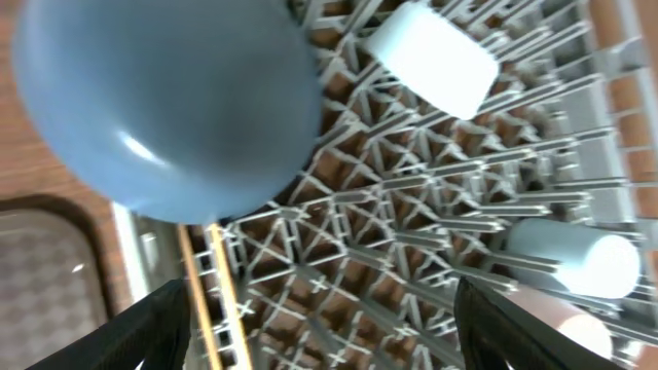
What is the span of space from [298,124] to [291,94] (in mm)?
23

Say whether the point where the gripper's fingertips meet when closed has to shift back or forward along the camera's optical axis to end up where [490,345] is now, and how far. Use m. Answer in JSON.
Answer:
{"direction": "back", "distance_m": 0.026}

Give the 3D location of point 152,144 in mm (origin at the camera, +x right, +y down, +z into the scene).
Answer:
(-93, -21, 178)

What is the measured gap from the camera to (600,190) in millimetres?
373

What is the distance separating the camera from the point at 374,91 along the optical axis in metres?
0.340

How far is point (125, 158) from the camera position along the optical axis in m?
0.178

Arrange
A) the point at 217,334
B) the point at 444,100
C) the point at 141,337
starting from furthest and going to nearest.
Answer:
the point at 217,334 → the point at 444,100 → the point at 141,337

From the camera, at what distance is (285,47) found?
0.242 metres

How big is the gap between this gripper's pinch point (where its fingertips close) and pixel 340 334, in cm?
25.3

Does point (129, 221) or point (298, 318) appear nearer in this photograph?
point (129, 221)

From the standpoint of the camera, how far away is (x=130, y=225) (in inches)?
7.85

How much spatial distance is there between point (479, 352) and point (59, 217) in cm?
32.1

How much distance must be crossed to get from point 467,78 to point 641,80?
0.779 feet

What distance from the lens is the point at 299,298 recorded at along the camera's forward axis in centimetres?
31.9

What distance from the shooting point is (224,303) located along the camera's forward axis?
0.284m

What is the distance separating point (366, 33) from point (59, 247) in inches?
13.30

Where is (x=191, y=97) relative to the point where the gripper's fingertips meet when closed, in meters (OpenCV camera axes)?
(-0.076, -0.084, 0.095)

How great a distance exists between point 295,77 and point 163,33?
3.65 inches

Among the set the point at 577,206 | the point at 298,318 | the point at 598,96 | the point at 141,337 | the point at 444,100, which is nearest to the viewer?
the point at 141,337

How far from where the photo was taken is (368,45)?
0.279 meters

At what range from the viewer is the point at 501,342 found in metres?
0.065

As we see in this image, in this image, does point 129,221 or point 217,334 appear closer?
point 129,221

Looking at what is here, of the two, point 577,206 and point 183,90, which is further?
point 577,206

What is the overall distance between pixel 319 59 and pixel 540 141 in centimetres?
27.1

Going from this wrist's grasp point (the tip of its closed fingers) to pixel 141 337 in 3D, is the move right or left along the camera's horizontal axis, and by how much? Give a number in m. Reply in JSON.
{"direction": "left", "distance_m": 0.037}

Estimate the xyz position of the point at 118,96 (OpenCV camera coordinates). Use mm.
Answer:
(-104, -44, 167)

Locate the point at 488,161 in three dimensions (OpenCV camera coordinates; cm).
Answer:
(17.8, -2.3, 36.3)
